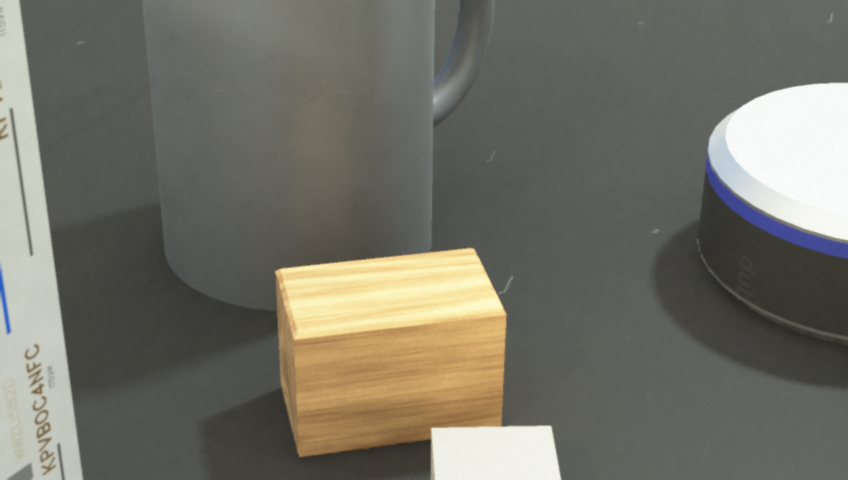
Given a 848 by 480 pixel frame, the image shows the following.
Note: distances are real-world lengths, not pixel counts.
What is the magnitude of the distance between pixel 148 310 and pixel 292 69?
76 mm

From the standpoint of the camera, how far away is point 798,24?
21.45 inches

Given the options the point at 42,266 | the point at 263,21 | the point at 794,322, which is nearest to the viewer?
the point at 42,266

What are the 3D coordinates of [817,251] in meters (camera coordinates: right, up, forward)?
(0.092, -0.003, 0.360)

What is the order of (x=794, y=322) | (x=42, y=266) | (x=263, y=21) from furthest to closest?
(x=794, y=322)
(x=263, y=21)
(x=42, y=266)

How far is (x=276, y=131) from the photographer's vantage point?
35.7cm

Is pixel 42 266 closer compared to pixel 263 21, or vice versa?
pixel 42 266

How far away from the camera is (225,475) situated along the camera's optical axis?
0.33 m

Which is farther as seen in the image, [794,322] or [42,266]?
[794,322]

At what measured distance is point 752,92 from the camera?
496 mm

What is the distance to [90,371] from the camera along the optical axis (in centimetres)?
36.0

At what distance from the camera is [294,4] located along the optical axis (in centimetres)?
34.1

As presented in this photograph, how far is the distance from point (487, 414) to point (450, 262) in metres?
0.04

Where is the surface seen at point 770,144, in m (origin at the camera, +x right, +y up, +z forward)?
(0.087, 0.024, 0.387)

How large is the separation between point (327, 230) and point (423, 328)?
5.9 cm

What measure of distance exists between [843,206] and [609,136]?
0.387 feet

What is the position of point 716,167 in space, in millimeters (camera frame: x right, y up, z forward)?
(73, 18, 384)

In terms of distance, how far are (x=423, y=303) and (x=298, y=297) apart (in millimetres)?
27

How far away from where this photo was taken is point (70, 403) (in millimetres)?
235

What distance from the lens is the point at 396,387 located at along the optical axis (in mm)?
328

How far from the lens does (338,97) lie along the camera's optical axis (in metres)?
0.36

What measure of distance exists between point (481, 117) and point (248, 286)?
4.94 inches

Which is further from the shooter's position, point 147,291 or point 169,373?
point 147,291
